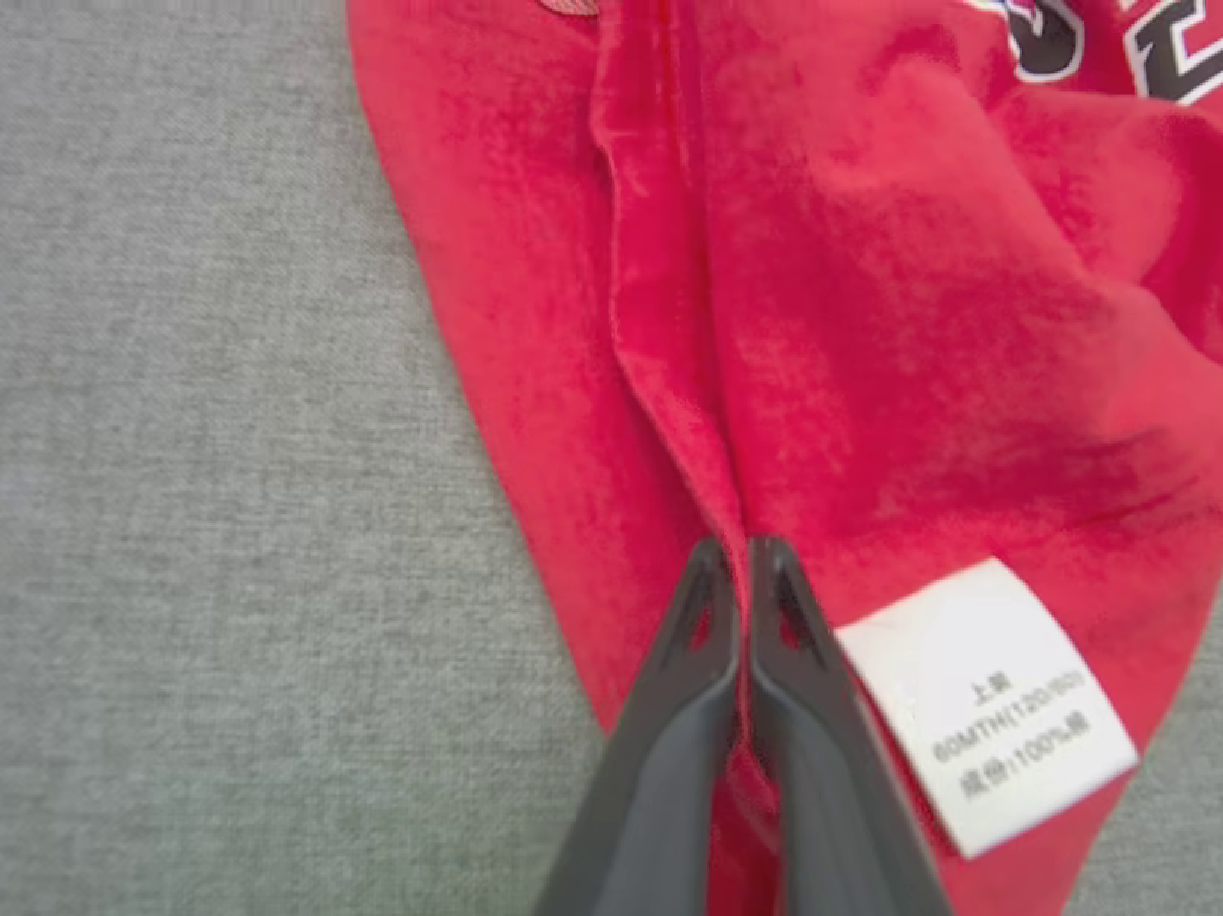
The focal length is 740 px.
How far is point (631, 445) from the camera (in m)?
0.119
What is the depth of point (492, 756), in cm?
10.1
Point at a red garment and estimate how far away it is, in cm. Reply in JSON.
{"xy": [879, 284], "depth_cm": 10.3}
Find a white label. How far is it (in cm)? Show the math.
Location: (1040, 765)
Edges: (926, 587), (1054, 813)
Apparent size = sqrt((1054 - 926)^2 + (813 - 587)^2) = 260 px
True size: about 3.2 cm
Depth = focal length * true size / apparent size = 740 * 3.2 / 260 = 9.1 cm
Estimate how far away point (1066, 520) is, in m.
0.110
